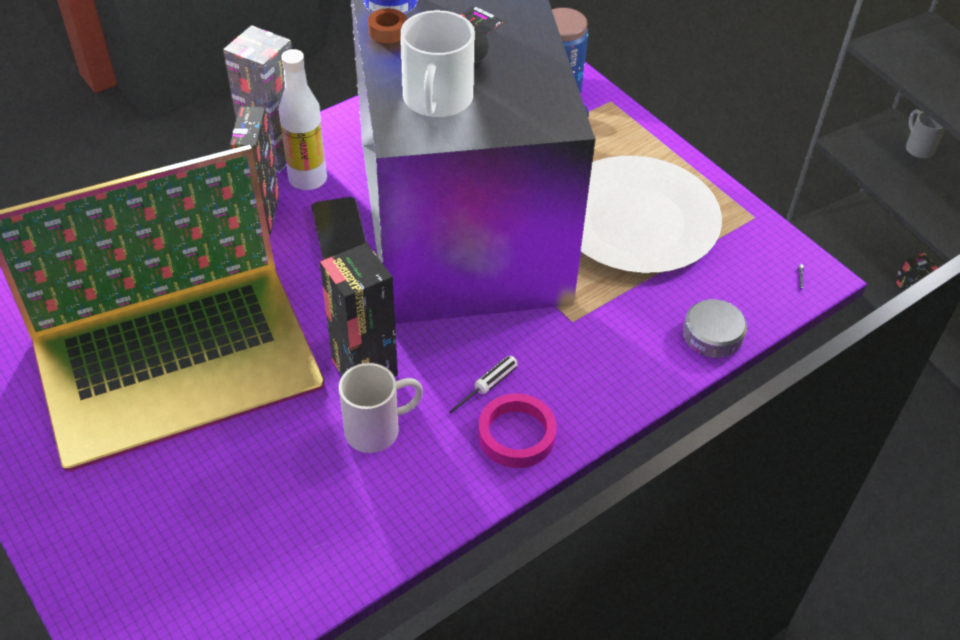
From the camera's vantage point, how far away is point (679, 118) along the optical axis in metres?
3.354

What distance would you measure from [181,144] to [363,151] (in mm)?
1584

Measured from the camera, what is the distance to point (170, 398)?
1.483 m

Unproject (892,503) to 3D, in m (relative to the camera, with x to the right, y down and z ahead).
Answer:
(0.919, 0.409, 2.512)

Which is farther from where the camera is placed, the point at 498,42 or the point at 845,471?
the point at 845,471

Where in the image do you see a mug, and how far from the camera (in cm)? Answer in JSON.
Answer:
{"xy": [437, 73], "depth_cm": 135.1}

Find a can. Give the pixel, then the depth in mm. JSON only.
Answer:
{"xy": [714, 328], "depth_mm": 1552}

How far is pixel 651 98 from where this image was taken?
3.411 meters

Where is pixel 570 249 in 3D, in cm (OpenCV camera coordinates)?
(12.3, -9.5, 152.7)

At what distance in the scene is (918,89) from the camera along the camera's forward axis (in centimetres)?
250.1

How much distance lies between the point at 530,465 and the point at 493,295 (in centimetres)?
26.2

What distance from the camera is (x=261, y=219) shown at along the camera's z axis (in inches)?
61.90

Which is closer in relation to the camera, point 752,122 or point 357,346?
point 357,346

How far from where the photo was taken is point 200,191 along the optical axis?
1.500 m

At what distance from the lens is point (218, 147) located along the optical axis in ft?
10.579

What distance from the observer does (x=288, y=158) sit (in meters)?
1.724

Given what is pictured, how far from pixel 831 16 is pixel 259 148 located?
2.686 meters

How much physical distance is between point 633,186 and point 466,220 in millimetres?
421

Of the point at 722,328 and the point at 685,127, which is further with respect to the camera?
the point at 685,127
